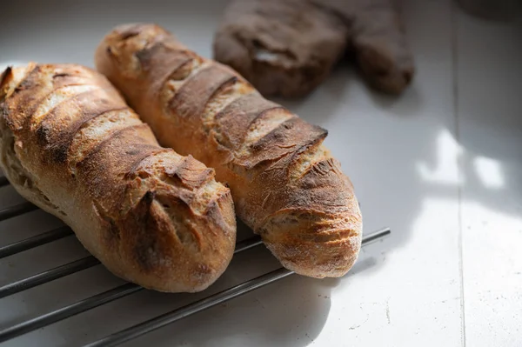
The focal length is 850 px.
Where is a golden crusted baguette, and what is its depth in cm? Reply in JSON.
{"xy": [242, 147], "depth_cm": 63.8}
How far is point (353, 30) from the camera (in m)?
0.816
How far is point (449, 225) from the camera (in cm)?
69.4
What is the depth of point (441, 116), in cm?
79.2
